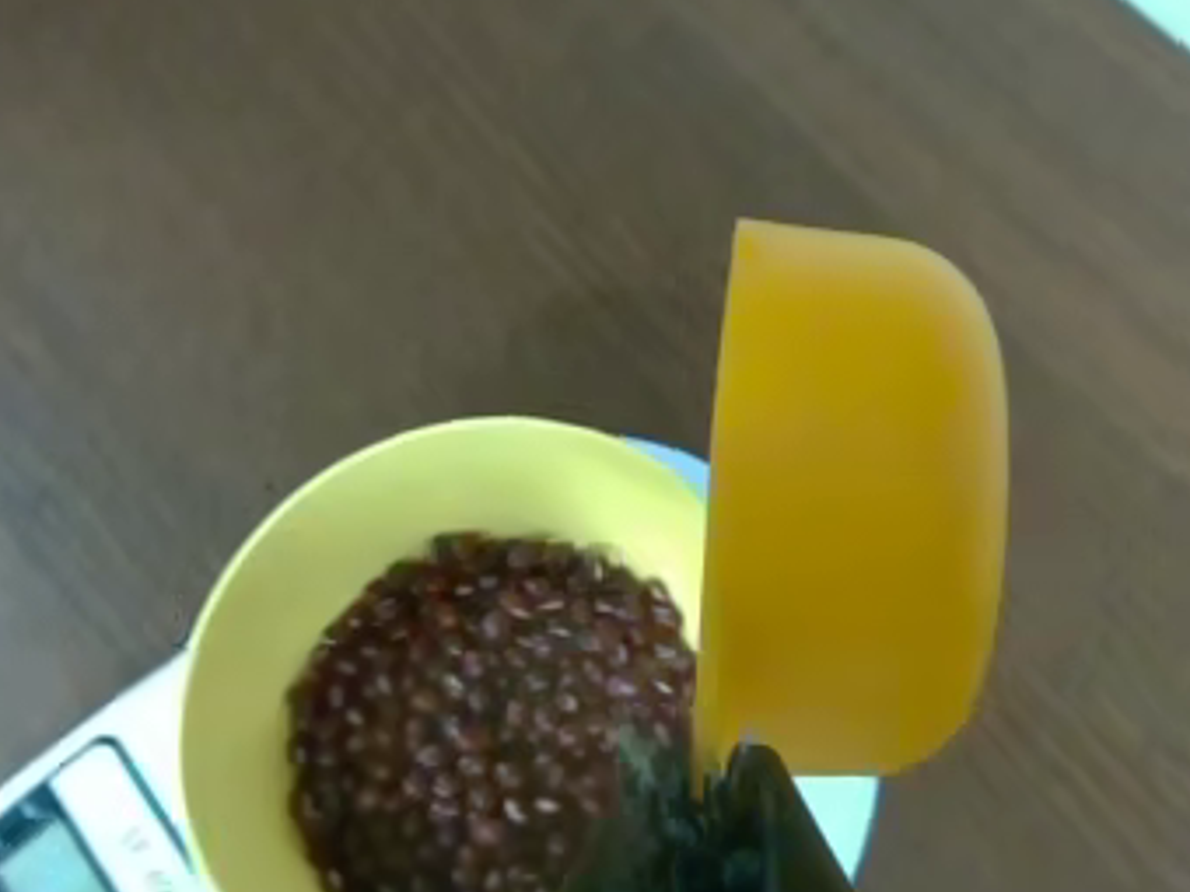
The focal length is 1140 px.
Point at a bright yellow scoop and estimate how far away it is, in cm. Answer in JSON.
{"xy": [852, 578], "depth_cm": 10.6}
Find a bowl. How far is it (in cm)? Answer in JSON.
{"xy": [509, 473], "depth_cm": 26.1}
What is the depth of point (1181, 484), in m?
0.35
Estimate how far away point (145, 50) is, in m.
0.40
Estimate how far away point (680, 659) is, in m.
0.27
